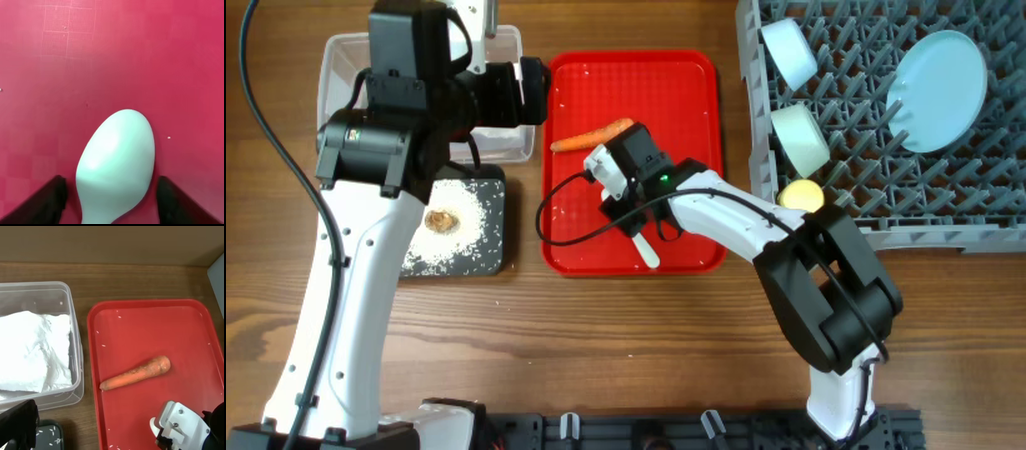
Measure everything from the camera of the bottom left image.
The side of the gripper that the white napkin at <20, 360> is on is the left.
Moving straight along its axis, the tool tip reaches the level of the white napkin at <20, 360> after 20.5 centimeters.
